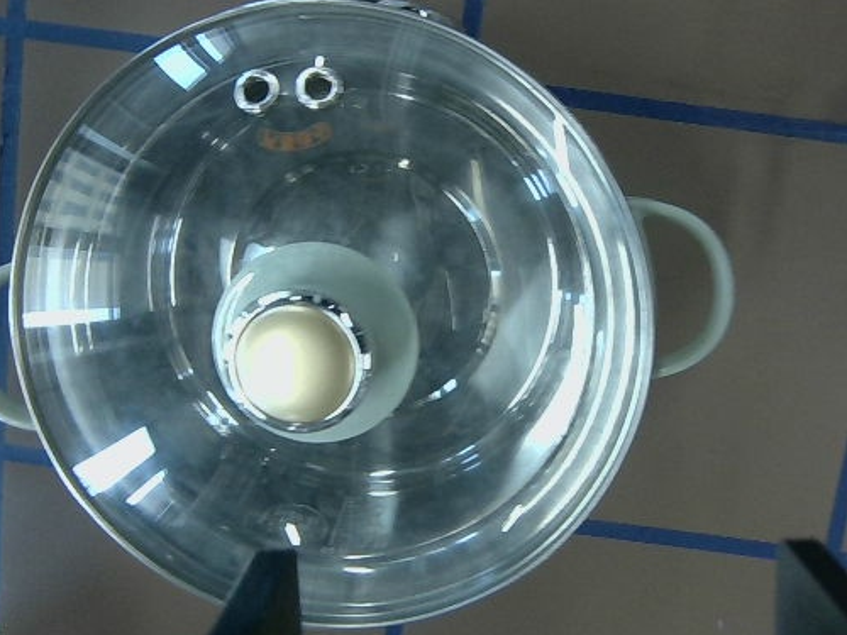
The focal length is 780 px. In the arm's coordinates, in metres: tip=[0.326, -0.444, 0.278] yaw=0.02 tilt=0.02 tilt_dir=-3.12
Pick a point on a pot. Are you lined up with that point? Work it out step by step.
Pot: at (327, 275)
Where the gripper would land: (511, 372)
Error right in the picture ~ -0.063 m
Error up in the picture ~ 0.048 m
Picture right, in the arm's axes = (cos(yaw), sin(yaw)) = (cos(0.02), sin(0.02)) = (1.000, 0.020)
Picture up, in the arm's axes = (-sin(yaw), cos(yaw)) = (-0.020, 1.000)
Move = error right * picture right + error up * picture up = -0.063 * (1.000, 0.020) + 0.048 * (-0.020, 1.000) = (-0.064, 0.047) m
New position = tip + move = (0.326, -0.444) + (-0.064, 0.047) = (0.262, -0.397) m
Length of the move = sqrt((-0.064)**2 + 0.047**2) = 0.079 m
Lined up (within 0.02 m)? 0.079 >= 0.02, so no
